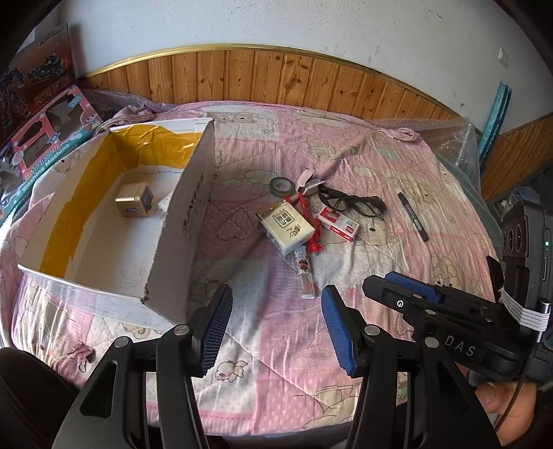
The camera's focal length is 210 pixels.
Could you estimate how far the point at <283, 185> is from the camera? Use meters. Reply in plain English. Relative to the camera, the point at <283, 185> sits at a depth of 0.398 meters.
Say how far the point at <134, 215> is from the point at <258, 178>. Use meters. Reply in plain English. distance from the point at <134, 215> to the point at <258, 178> is roughly 0.245 meters
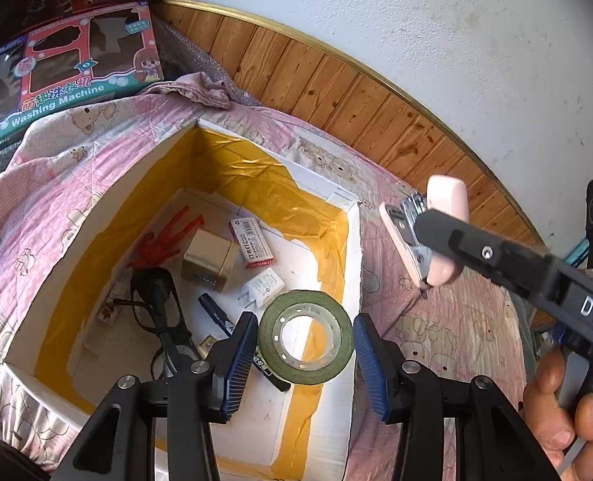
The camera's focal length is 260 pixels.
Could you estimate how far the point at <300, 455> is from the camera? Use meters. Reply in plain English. Relative to the camera, the point at <300, 455> sits at a depth of 0.155 meters.
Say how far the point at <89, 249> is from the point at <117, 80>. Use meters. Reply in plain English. distance from the point at <89, 249> to the point at <117, 80> is roughly 0.416 meters
